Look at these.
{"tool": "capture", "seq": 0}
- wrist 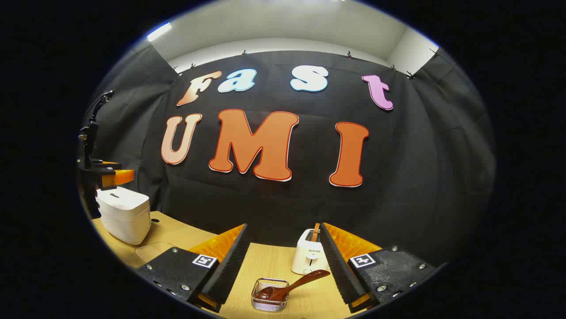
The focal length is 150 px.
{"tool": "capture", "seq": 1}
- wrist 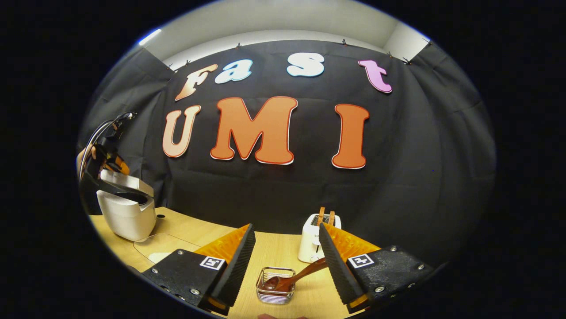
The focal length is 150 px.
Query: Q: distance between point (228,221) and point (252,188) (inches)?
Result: Approx. 9.8 in
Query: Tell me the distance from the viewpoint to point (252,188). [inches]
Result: Approx. 21.9 in
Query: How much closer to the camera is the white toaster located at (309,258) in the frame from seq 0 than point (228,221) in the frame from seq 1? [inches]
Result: 10.5 in
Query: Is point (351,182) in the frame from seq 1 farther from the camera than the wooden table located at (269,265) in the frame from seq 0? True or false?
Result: True
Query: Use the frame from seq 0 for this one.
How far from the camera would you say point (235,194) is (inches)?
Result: Approx. 21.7 in
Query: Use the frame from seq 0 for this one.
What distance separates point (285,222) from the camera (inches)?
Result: Approx. 21.7 in
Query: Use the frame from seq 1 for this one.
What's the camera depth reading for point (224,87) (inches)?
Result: Approx. 22.3 in
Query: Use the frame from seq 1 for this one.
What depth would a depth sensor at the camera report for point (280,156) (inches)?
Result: Approx. 20.9 in
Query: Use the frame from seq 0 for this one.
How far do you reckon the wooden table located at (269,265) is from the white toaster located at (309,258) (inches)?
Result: Approx. 7.5 in
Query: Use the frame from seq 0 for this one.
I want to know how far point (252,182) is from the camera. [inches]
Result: Approx. 21.5 in
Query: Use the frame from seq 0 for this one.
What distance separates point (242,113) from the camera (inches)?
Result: Approx. 22.3 in
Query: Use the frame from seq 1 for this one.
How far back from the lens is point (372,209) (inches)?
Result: Approx. 20.4 in
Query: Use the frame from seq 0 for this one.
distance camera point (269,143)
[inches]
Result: Approx. 21.4 in
